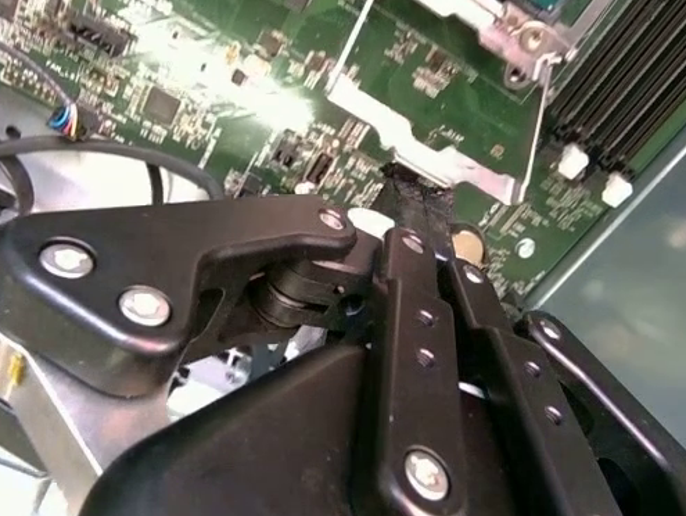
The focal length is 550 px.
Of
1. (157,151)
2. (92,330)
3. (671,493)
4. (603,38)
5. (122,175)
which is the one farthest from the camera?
(122,175)

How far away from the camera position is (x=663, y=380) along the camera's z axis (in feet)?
0.512

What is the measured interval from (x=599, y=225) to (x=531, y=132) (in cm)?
4.9

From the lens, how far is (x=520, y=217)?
212 mm

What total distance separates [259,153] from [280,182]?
0.044ft

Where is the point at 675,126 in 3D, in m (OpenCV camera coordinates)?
(0.118, -0.046, 0.188)

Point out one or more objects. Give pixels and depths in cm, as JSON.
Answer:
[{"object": "cpu cover", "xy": [413, 140], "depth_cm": 19.7}]

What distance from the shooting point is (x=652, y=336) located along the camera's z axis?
0.546ft

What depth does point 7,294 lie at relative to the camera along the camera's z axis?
6.8 centimetres

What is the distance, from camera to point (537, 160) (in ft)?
0.654

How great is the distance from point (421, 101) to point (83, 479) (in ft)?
0.522

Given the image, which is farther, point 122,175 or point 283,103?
point 122,175

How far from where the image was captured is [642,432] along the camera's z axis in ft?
0.322

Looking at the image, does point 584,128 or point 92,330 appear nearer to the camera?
point 92,330

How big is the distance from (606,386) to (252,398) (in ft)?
0.244

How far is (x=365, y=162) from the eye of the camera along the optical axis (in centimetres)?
20.3

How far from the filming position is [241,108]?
195mm

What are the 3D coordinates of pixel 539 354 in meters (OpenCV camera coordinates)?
(0.037, 0.018, 0.101)
